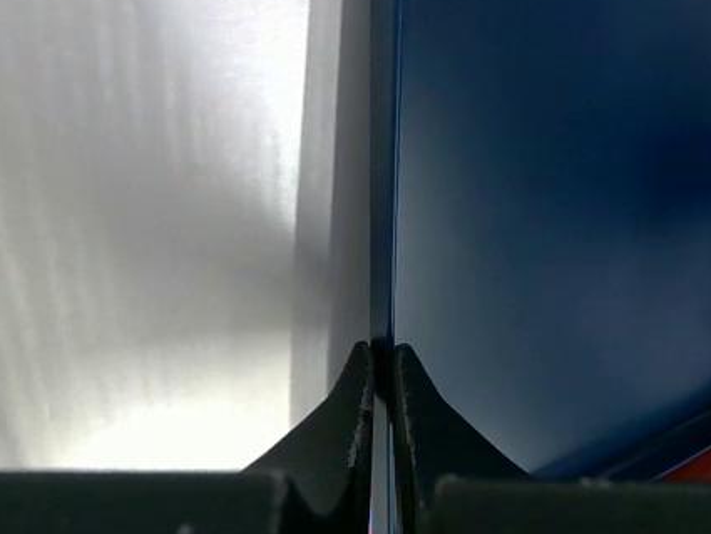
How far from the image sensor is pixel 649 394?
0.247 metres

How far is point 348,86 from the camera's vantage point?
5.16 inches

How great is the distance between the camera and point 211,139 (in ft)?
0.406

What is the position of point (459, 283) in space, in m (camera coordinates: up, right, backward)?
(-0.004, 0.027, -0.167)

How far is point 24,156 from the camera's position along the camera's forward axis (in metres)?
0.110

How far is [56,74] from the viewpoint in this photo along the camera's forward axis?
0.107 meters

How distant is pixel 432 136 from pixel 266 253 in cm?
4.4

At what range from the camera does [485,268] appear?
0.555 ft

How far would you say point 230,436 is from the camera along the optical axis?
162 mm

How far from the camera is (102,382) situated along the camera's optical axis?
0.452ft

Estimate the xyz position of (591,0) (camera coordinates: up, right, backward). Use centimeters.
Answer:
(6.1, 5.5, -14.8)

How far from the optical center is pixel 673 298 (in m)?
0.225

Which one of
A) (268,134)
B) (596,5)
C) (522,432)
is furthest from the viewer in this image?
(522,432)

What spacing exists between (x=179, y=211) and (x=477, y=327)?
8.7 cm

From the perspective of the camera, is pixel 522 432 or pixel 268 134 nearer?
pixel 268 134

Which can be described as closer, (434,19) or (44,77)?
(44,77)

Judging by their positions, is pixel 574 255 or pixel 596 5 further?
pixel 574 255

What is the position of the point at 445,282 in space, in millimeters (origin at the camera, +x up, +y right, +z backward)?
(-4, 23, -164)

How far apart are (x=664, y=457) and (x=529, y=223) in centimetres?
14.6

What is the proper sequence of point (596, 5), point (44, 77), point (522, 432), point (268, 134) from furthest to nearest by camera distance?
1. point (522, 432)
2. point (596, 5)
3. point (268, 134)
4. point (44, 77)

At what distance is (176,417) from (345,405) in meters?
0.064

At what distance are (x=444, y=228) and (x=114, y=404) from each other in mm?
83

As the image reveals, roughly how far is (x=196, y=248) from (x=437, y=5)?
0.068 metres
